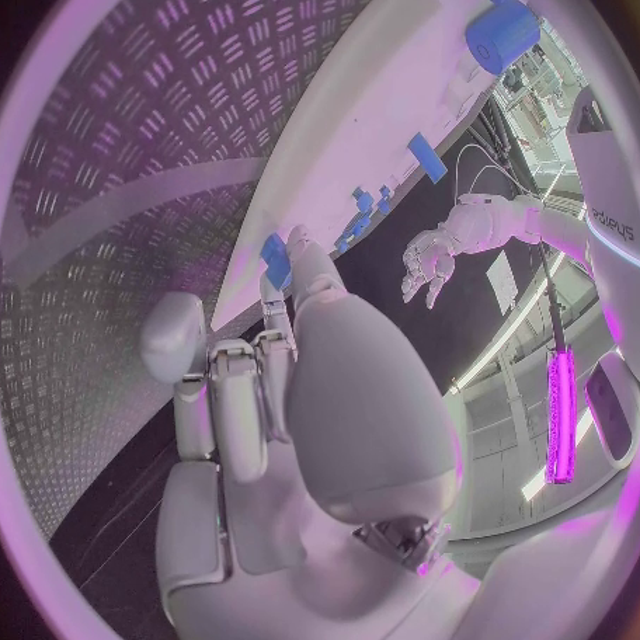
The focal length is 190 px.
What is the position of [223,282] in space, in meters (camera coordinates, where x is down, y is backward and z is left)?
(-0.020, -0.117, 0.065)

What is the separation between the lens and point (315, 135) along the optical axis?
0.060 metres

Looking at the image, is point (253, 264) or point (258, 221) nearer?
point (258, 221)

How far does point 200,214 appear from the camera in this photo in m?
0.061

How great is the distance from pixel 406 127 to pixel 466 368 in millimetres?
1432

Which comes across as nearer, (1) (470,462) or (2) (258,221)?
(2) (258,221)

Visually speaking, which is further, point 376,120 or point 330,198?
point 330,198

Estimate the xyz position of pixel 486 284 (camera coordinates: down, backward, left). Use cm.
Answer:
(-18.9, -95.2, -109.5)

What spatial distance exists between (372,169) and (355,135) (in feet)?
0.203

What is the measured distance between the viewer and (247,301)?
0.186 m

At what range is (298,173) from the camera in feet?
0.245

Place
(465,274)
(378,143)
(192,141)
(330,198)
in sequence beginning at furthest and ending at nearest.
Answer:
(465,274), (330,198), (378,143), (192,141)

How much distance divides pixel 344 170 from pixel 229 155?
66 millimetres

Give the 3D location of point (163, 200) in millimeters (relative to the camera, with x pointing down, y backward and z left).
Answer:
(-30, -43, 49)

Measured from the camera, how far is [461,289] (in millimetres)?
1001

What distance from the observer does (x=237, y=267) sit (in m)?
0.116

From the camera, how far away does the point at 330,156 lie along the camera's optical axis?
0.244 ft

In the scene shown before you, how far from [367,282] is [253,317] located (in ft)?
3.044

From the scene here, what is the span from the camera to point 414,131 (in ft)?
0.354

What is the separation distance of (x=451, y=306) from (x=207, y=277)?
1300 millimetres

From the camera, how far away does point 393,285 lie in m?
1.077

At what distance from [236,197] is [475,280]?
4.527 ft

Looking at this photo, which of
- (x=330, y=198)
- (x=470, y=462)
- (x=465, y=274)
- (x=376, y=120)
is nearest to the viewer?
(x=376, y=120)
